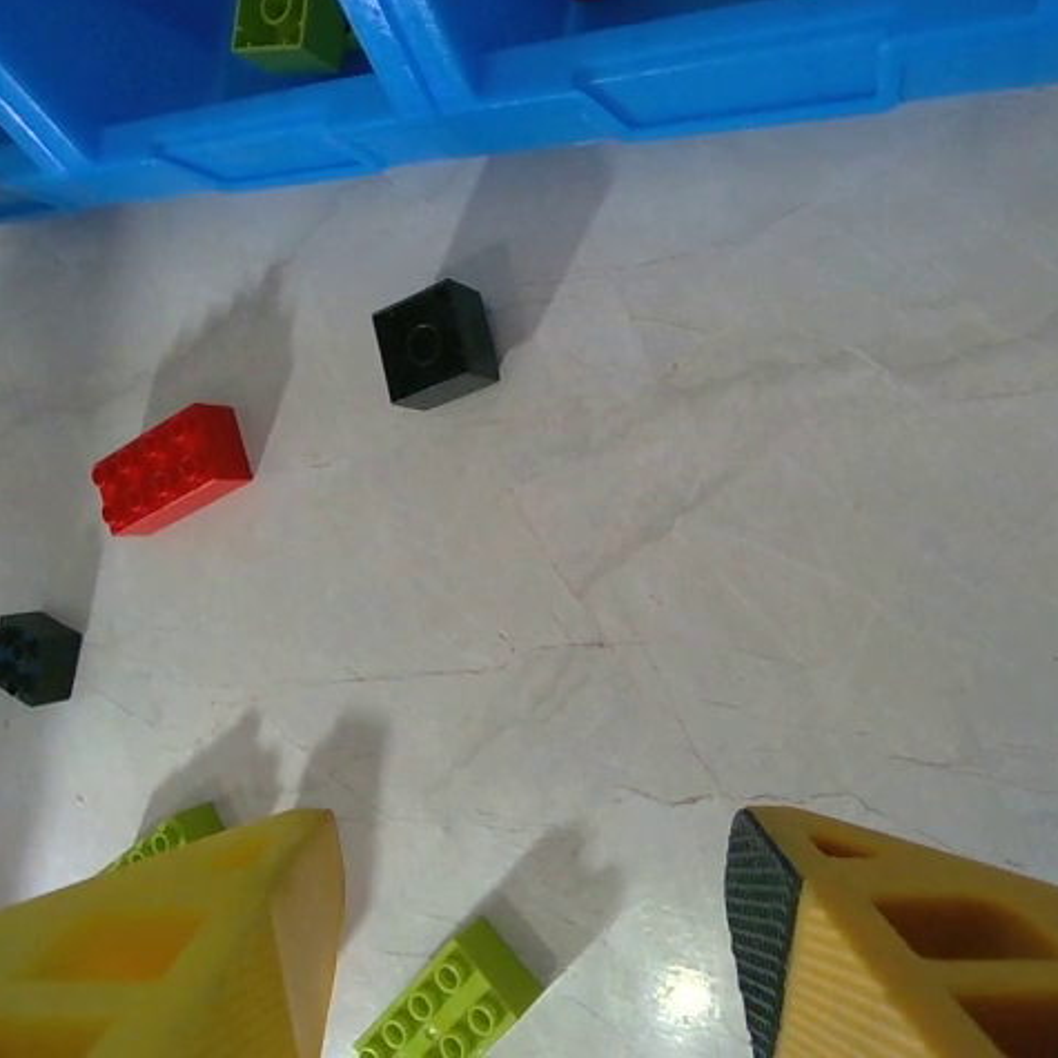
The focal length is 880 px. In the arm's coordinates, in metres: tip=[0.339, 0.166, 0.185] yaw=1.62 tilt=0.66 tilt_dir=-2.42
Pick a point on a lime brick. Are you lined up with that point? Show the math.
Lime brick: pixel (455, 996)
Going straight down, the gripper lands at: (798, 667)
Offset right in the image ≈ -0.106 m
Offset up in the image ≈ -0.109 m
Image right, in the arm's axes = (cos(yaw), sin(yaw)) = (cos(1.62), sin(1.62)) = (-0.049, 0.999)
Image up, in the arm's axes = (-sin(yaw), cos(yaw)) = (-0.999, -0.049)
Move = offset right × image right + offset up × image up = -0.106 × (-0.049, 0.999) + (-0.109) × (-0.999, -0.049) = (0.114, -0.101) m
Goal = tip + move = (0.339, 0.166) + (0.114, -0.101) = (0.453, 0.065) m
Distance to move = √(0.114² + (-0.101)²) = 0.152 m
Lined up (within 0.02 m)? 0.152 ≥ 0.02, so no
